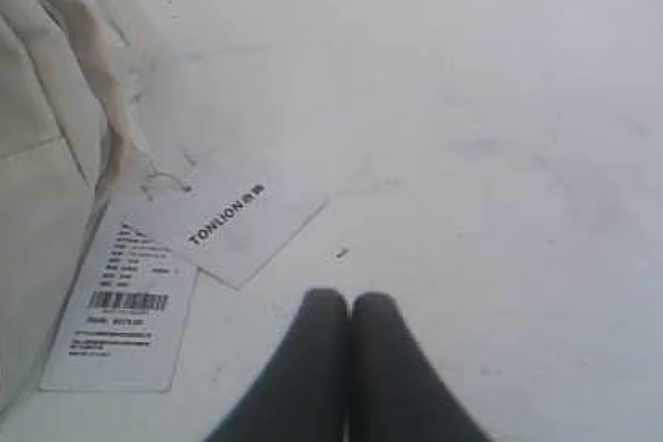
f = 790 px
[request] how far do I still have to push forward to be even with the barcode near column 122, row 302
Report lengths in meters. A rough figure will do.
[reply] Approximately 0.19m.
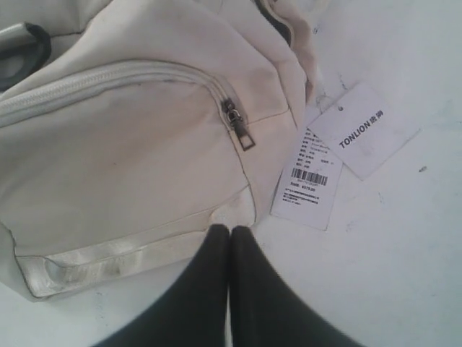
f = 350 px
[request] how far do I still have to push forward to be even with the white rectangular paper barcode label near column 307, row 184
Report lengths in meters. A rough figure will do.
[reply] Approximately 0.18m.
